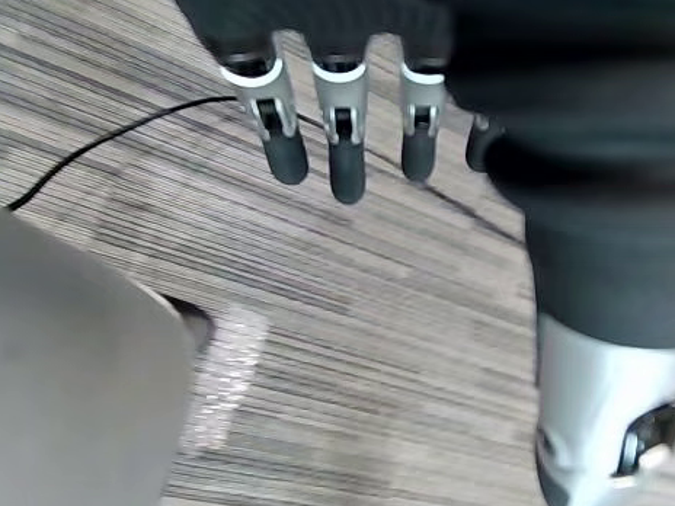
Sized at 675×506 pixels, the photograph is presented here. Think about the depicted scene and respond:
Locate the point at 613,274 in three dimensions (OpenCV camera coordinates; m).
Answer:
(0.049, 0.004, 0.073)

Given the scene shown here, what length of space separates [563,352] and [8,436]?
0.19 m

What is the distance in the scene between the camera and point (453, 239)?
66.5 centimetres

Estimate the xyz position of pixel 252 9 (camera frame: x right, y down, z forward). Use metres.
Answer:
(-0.014, -0.043, 0.081)

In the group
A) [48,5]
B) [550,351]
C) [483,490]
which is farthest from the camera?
[483,490]

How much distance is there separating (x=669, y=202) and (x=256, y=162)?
1.879 feet

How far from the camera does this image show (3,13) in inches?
20.46

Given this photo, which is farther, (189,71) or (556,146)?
(189,71)

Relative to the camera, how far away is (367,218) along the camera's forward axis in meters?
0.63

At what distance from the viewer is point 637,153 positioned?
0.185ft

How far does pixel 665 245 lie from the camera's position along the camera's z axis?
6.3cm

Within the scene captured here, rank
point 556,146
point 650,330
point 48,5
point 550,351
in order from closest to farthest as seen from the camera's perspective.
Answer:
point 556,146
point 650,330
point 550,351
point 48,5

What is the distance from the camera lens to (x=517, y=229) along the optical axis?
69.5 cm

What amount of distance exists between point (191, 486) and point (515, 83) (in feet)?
2.10

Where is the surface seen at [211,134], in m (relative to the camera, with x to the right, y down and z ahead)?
(-0.154, -0.149, 0.585)

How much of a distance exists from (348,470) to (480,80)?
0.65 meters

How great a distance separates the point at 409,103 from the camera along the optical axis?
152 mm

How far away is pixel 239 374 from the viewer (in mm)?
588

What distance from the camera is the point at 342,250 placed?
0.62 metres

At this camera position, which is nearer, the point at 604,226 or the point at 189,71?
the point at 604,226

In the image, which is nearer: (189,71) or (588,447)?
(588,447)

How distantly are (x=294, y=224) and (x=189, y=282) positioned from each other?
5.89 inches

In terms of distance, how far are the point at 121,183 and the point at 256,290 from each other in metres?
0.20
